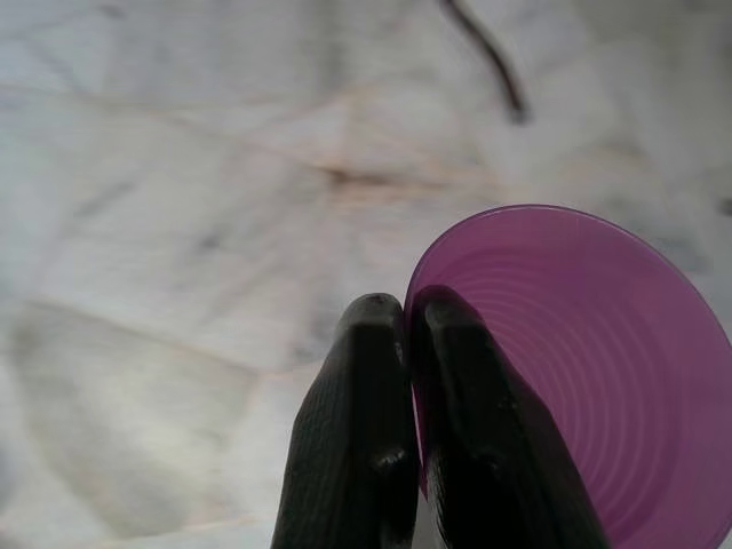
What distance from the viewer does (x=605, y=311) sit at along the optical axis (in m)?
0.125

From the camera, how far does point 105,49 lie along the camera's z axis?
78.5cm

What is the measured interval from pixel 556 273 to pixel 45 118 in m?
0.916

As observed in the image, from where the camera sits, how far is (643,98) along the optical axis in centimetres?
81.6

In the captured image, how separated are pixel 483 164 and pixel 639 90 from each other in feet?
1.068

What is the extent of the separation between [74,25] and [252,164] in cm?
39.8

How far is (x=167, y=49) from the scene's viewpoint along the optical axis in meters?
0.784

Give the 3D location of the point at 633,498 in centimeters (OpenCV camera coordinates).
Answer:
(5.8, 5.0, 10.2)

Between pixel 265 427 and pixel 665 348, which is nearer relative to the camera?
pixel 665 348

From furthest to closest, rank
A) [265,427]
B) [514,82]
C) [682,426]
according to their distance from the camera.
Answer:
1. [514,82]
2. [265,427]
3. [682,426]

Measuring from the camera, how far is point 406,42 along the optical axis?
801 millimetres

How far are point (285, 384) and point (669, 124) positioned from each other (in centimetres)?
78.4

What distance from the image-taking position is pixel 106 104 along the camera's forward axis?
77.5cm

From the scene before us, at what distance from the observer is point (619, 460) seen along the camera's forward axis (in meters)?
0.111

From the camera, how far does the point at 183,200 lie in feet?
2.474

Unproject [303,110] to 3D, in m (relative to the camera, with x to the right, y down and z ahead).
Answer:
(-0.108, -0.272, 0.771)

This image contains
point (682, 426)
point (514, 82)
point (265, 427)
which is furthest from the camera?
point (514, 82)

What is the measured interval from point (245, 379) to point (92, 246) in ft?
1.168

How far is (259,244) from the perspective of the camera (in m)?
0.731

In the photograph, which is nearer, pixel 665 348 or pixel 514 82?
pixel 665 348

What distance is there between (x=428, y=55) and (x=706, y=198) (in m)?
0.536

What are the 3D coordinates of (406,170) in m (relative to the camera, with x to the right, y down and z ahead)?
(0.061, -0.169, 0.762)

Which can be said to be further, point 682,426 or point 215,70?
point 215,70
